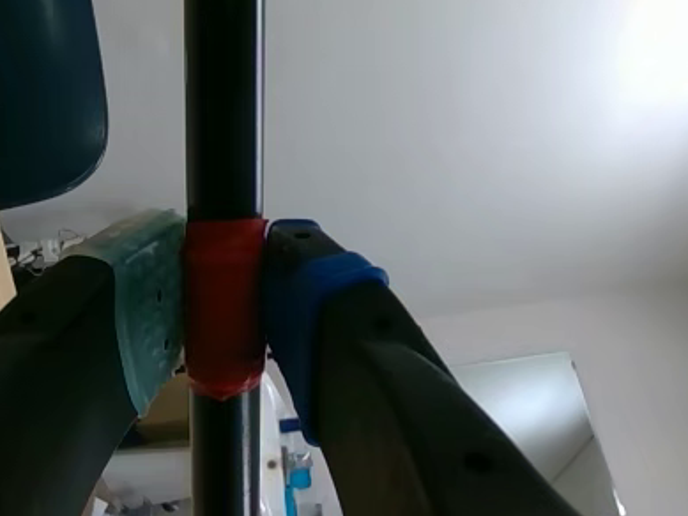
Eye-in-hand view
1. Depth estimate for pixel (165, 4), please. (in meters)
1.405 m.
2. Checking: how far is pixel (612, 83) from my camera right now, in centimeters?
180.6 cm.
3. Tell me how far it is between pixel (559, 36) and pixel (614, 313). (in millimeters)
1434 mm.
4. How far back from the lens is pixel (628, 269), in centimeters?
263.4 cm.
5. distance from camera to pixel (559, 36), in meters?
1.645 m.
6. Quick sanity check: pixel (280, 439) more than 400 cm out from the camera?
Nope.
